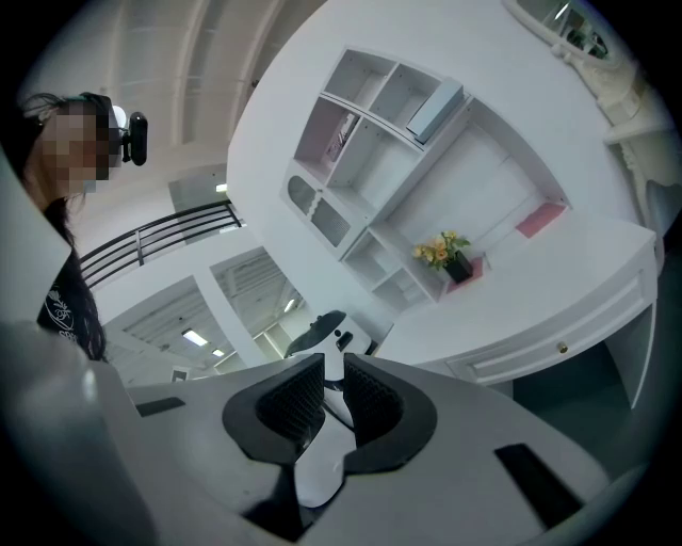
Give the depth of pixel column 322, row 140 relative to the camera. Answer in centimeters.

approx. 89.7cm

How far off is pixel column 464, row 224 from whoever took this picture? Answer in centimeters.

approx. 72.0cm

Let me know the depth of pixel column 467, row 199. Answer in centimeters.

approx. 66.0cm

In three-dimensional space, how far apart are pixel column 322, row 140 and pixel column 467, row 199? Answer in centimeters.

approx. 95.7cm

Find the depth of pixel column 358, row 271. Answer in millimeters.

approx. 1027mm

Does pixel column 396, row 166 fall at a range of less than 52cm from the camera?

no

